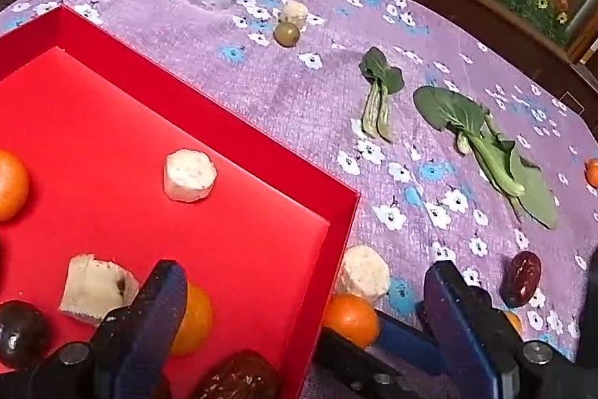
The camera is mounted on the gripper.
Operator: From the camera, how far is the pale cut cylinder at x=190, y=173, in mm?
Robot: 223 mm
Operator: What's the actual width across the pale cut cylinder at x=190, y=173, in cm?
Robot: 2.9 cm
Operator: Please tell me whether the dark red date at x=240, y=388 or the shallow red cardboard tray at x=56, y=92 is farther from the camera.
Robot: The shallow red cardboard tray
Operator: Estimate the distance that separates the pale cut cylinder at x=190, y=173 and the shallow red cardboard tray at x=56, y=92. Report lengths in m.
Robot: 0.104 m
